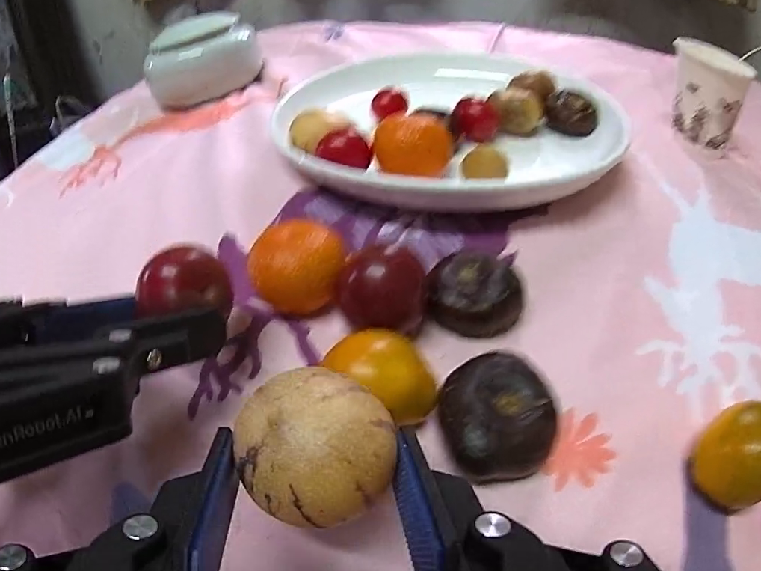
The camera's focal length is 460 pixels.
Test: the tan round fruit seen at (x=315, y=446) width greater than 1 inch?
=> Yes
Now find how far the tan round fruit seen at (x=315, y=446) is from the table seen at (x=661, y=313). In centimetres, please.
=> About 18.1 centimetres
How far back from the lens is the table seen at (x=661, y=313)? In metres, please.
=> About 0.174 metres
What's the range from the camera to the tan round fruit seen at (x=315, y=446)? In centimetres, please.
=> About 10.6 centimetres
